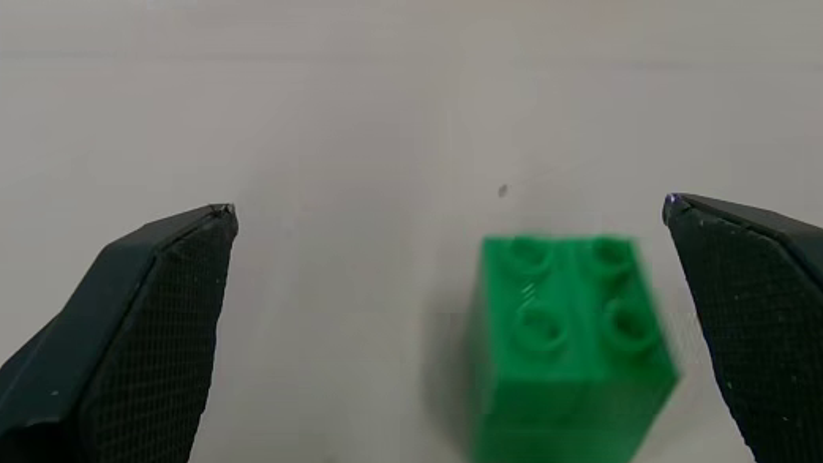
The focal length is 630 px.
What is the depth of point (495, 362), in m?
0.105
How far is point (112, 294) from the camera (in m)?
0.068
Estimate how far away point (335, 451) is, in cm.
12.8
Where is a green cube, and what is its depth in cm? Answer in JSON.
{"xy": [572, 350], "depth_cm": 10.5}
